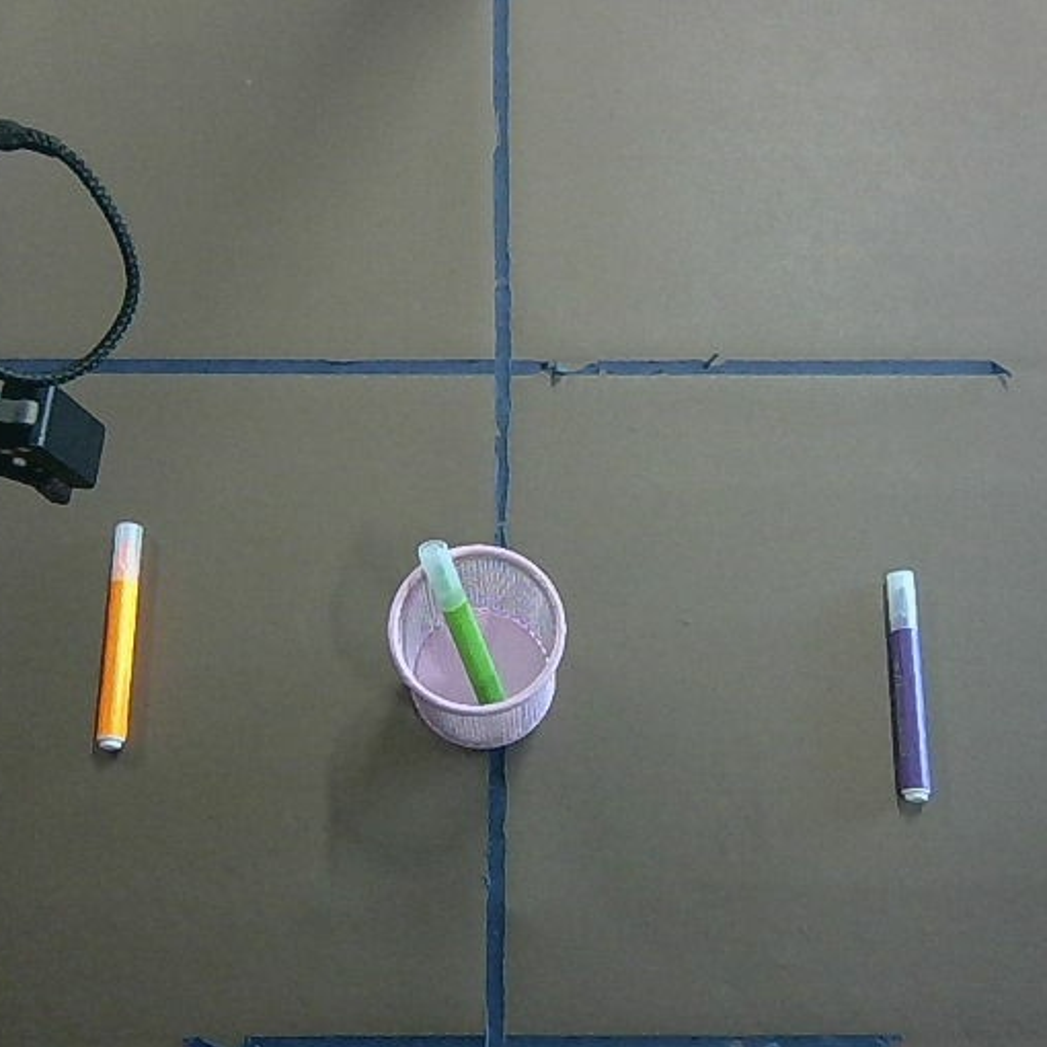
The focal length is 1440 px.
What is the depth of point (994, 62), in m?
0.983
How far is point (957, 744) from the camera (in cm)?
81.8
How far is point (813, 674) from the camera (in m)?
0.829
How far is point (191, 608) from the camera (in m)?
0.838
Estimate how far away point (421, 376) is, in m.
0.894
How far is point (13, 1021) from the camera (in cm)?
75.9
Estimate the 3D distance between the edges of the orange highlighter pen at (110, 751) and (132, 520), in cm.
13.7
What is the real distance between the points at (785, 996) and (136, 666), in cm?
40.5
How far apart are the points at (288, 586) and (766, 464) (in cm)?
29.8
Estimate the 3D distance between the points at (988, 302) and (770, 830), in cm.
37.2
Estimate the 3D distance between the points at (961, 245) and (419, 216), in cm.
35.2
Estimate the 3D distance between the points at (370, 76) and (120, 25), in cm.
17.8
